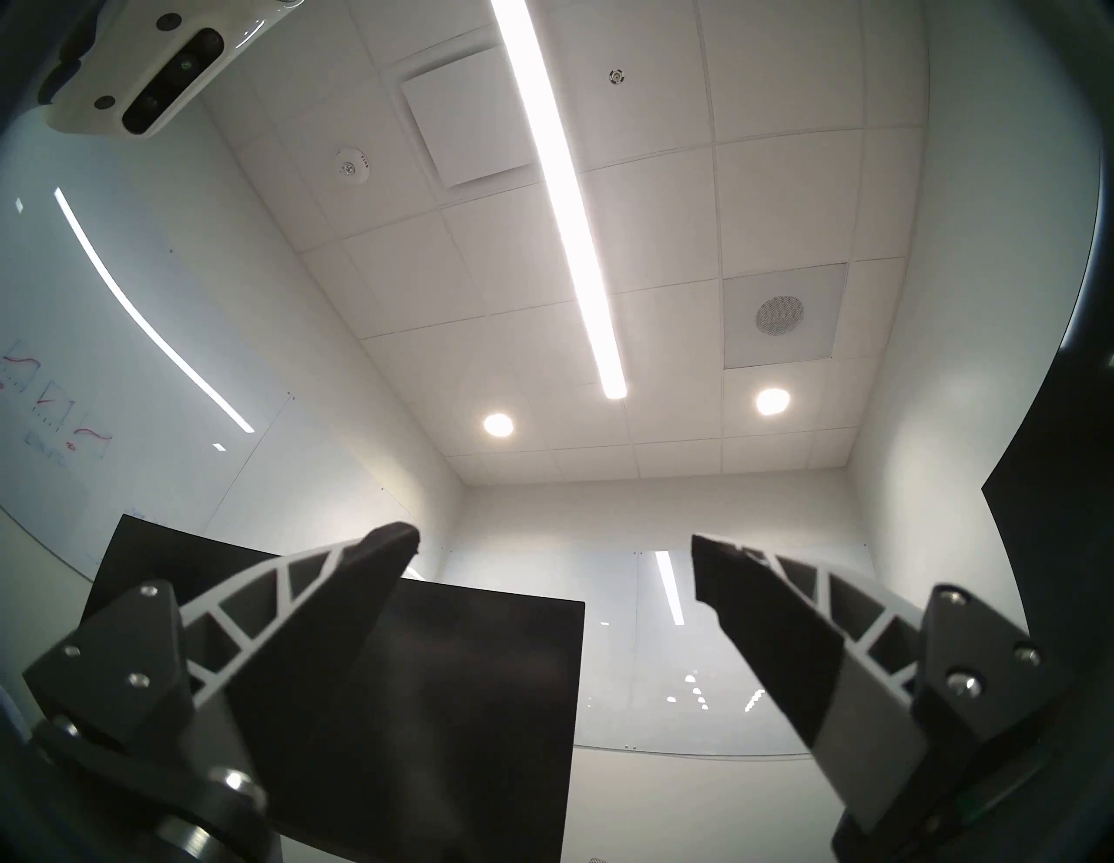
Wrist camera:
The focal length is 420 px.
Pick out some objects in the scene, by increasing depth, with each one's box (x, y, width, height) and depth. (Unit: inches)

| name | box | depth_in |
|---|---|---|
| black flat panel | [86, 518, 498, 345] | 17.8 |
| linear ceiling light | [492, 0, 135, 399] | 47.7 |
| white ceiling speaker | [334, 147, 36, 38] | 70.4 |
| white ceiling speaker | [755, 295, 49, 41] | 81.5 |
| whiteboard | [203, 397, 208, 158] | 84.3 |
| whiteboard | [442, 545, 435, 211] | 93.1 |
| round recessed ceiling light | [756, 388, 34, 27] | 99.6 |
| round recessed ceiling light | [483, 413, 31, 24] | 123.0 |

